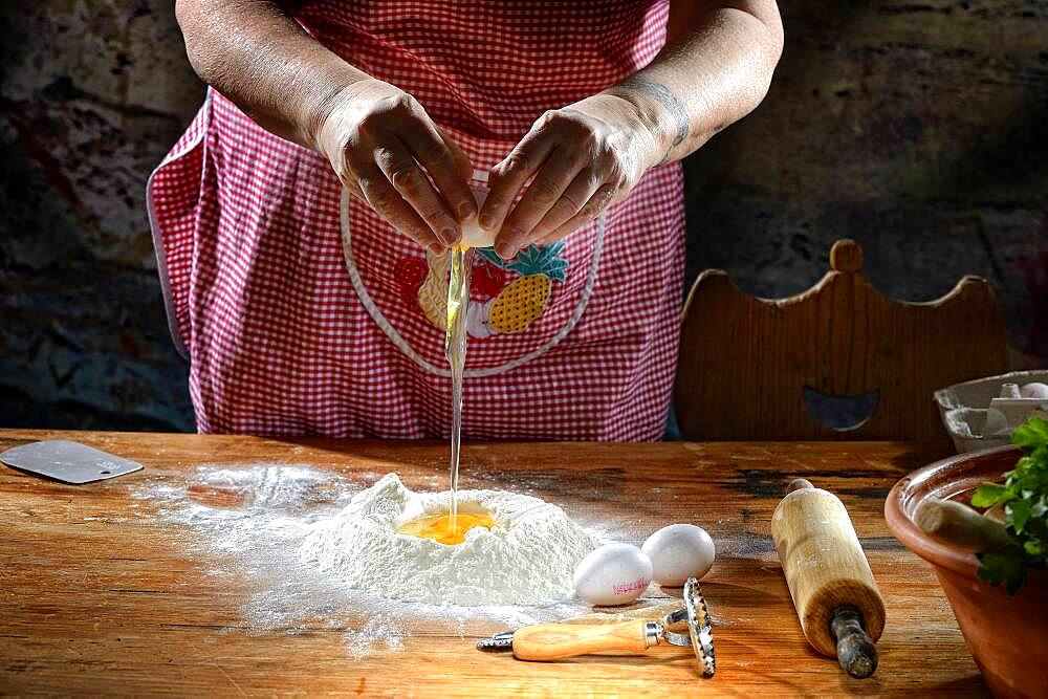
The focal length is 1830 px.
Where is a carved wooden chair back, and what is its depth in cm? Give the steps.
Location: (828, 356)
Edge pixels: (677, 372), (1004, 341)
Span in pixels = sqrt((1004 - 677)^2 + (372 - 341)^2) = 328 px
Actual span ≈ 33.8 cm
Depth = focal length * actual span / span in pixels = 1830 * 33.8 / 328 = 188.6 cm
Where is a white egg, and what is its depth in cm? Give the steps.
Location: (613, 574)
Edge pixels: (575, 585), (651, 564)
Span in pixels = sqrt((651 - 575)^2 + (585 - 564)^2) = 79 px
Actual span ≈ 5.7 cm
Depth = focal length * actual span / span in pixels = 1830 * 5.7 / 79 = 132.0 cm
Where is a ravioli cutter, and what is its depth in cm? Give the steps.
Location: (615, 636)
Edge pixels: (477, 647), (712, 628)
Span in pixels = sqrt((712 - 477)^2 + (647 - 628)^2) = 236 px
Actual span ≈ 16.0 cm
Depth = focal length * actual span / span in pixels = 1830 * 16.0 / 236 = 124.1 cm
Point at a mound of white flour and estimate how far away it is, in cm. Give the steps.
Location: (442, 568)
Edge pixels: (304, 541), (595, 547)
Span in pixels = sqrt((595 - 304)^2 + (547 - 541)^2) = 291 px
Actual span ≈ 22.0 cm
Depth = focal length * actual span / span in pixels = 1830 * 22.0 / 291 = 138.4 cm
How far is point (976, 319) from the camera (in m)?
1.87
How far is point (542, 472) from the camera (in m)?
1.63
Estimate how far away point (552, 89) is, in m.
1.70
